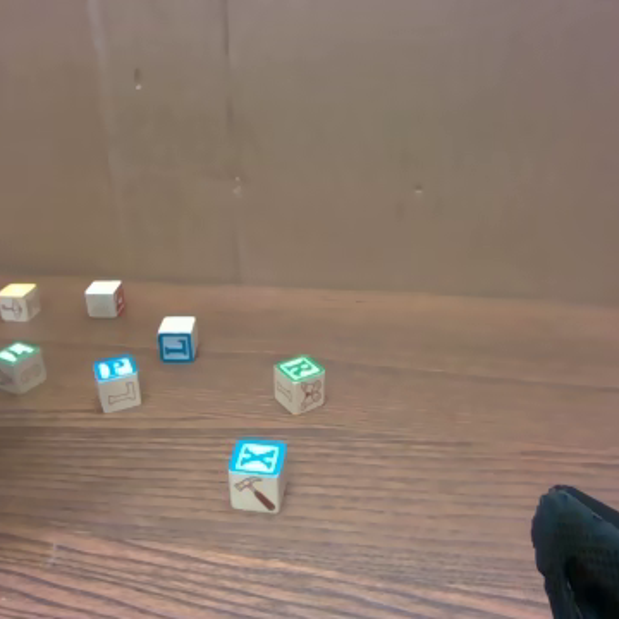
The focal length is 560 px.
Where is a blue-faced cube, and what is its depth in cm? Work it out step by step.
Location: (257, 466)
Edge pixels: (255, 510), (258, 438)
Span in the image = √((258 − 255)² + (510 − 438)²) = 72 px
Real span ≈ 4.2 cm
Distance from the camera = focal length × real span ÷ span in the image = 560 × 4.2 ÷ 72 = 32.7 cm
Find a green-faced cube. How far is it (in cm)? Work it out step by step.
Location: (298, 372)
Edge pixels: (299, 356), (299, 413)
Span in the image = 413 − 356 = 57 px
Real span ≈ 4.3 cm
Distance from the camera = focal length × real span ÷ span in the image = 560 × 4.3 ÷ 57 = 42.2 cm
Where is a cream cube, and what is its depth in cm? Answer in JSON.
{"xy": [19, 298], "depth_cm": 56.4}
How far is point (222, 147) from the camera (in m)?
0.589
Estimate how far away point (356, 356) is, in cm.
49.8
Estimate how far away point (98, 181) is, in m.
0.636
